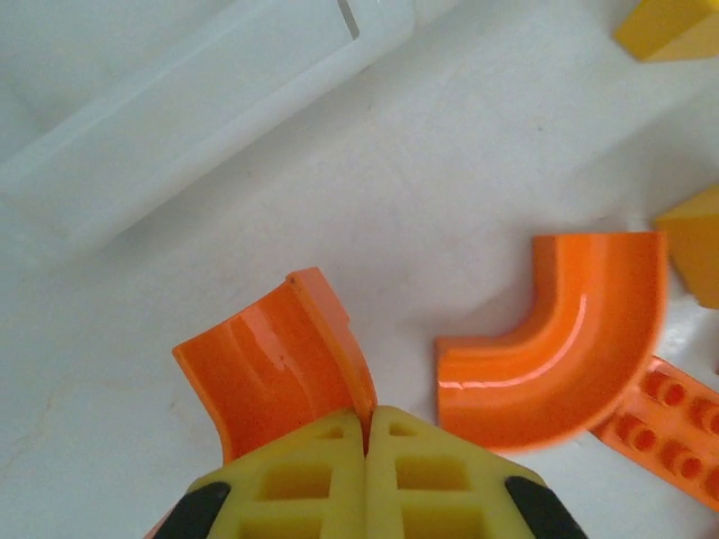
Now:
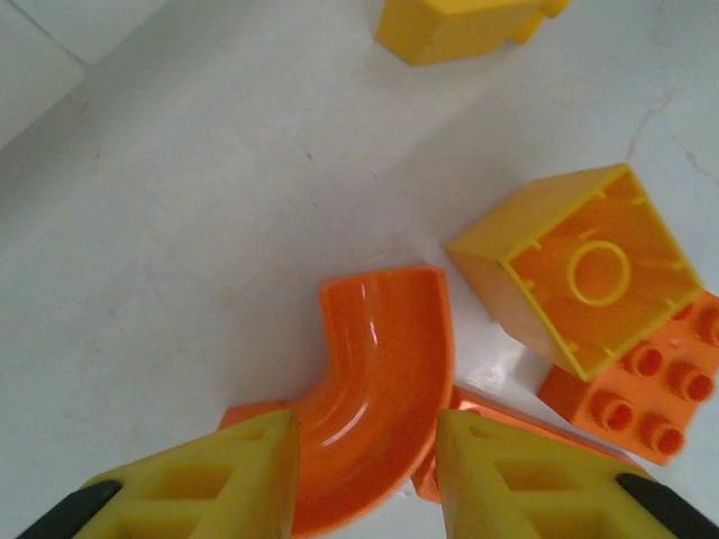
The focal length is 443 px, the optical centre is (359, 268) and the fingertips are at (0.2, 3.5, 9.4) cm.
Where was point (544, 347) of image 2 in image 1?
out of view
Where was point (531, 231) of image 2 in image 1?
out of view
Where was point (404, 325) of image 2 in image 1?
[617, 282]
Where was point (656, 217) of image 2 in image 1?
out of view
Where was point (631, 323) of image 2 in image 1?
out of view
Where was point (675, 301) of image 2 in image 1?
out of view
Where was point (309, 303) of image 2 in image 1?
[522, 255]
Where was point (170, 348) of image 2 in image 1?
[398, 276]
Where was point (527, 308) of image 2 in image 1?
out of view
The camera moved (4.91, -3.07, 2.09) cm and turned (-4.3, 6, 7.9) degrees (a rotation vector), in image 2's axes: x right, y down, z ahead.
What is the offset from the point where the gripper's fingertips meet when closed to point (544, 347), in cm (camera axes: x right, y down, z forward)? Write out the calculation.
Same point in image 1: out of view, so can't triangulate
Depth by eye ≈ 9.7 cm
Right of the camera = (x - centre x) * depth / focal length = (544 - 359) * 9.7 / 443 = 4.1 cm
Down from the camera = (y - centre y) * depth / focal length = (347 - 268) * 9.7 / 443 = 1.7 cm
Offset = (right, down, depth) - fingertips = (4.1, 1.7, 9.7) - (0.2, 3.5, 9.4) = (3.9, -1.8, 0.3) cm
Between the fingers? maybe
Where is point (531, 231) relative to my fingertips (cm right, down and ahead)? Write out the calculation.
Same point in image 1: out of view, so can't triangulate
Depth by eye ≈ 8.6 cm
Right of the camera = (x - centre x) * depth / focal length = (531 - 359) * 8.6 / 443 = 3.3 cm
Down from the camera = (y - centre y) * depth / focal length = (231 - 268) * 8.6 / 443 = -0.7 cm
Offset = (right, down, depth) - fingertips = (3.3, -0.7, 8.6) - (0.2, 3.5, 9.4) = (3.1, -4.2, -0.8) cm
Between the fingers? no
